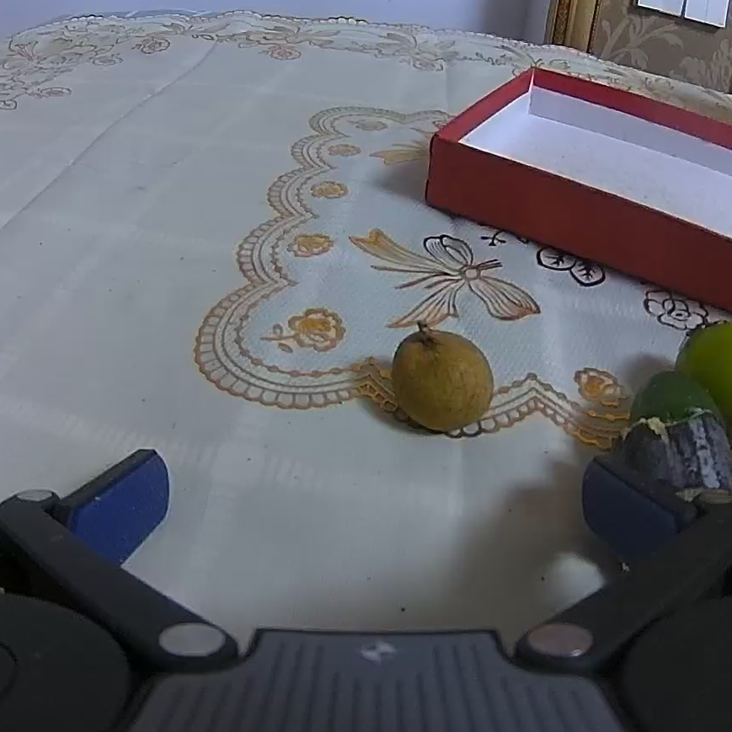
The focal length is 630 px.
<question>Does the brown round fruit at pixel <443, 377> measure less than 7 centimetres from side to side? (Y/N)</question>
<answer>Y</answer>
